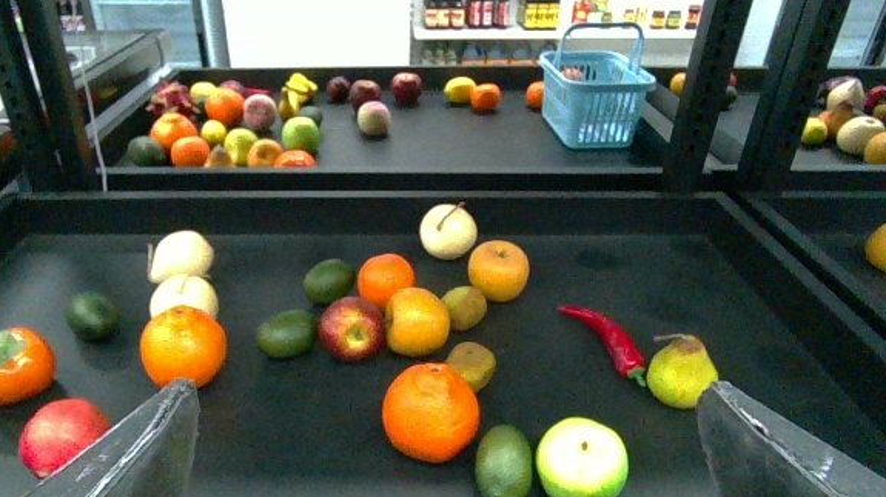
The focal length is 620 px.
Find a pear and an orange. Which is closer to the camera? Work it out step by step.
Pear: pixel (683, 368), depth: about 67.3 cm
Orange: pixel (429, 411), depth: about 60.2 cm
Comparison: 60.2 < 67.3
Closer: orange
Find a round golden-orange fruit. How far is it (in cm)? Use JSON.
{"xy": [419, 322], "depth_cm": 75.4}
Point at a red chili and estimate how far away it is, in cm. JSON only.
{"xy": [603, 336], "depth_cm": 79.0}
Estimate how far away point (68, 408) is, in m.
0.60
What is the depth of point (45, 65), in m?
0.92
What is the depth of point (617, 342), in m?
0.76
